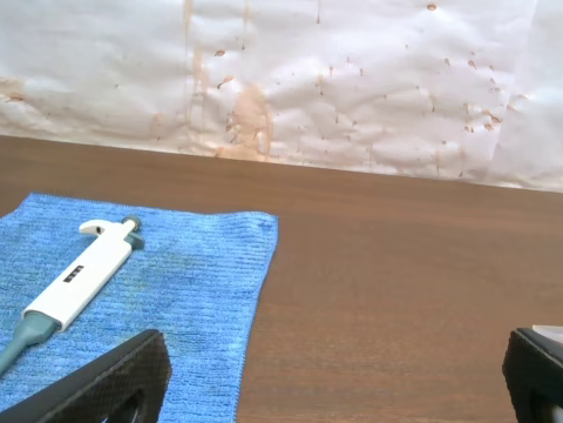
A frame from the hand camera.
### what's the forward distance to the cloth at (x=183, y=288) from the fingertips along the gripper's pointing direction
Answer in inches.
8 inches

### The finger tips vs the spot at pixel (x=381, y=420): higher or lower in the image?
higher

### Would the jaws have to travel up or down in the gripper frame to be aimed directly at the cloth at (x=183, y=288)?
down

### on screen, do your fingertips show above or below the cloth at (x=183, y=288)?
below

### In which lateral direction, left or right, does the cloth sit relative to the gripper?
left

